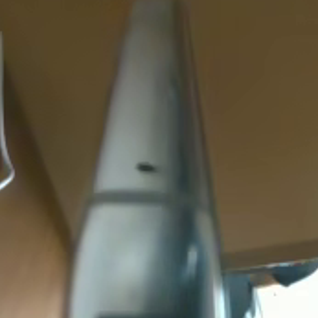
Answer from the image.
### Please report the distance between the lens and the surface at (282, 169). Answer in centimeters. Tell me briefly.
The distance from the camera to the surface at (282, 169) is 94.8 cm.

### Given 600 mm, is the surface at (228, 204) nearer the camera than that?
no

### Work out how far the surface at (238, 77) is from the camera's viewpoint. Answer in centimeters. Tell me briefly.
The surface at (238, 77) is at a depth of 89.4 cm.

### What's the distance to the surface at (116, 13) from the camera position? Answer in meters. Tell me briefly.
Measured from the camera, the surface at (116, 13) is 0.877 m away.

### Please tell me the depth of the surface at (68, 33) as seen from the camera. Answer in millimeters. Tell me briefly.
In camera coordinates, the surface at (68, 33) has a depth of 901 mm.

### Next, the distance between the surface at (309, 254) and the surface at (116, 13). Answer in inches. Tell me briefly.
Between the surface at (309, 254) and the surface at (116, 13), the distance is 19.7 in.

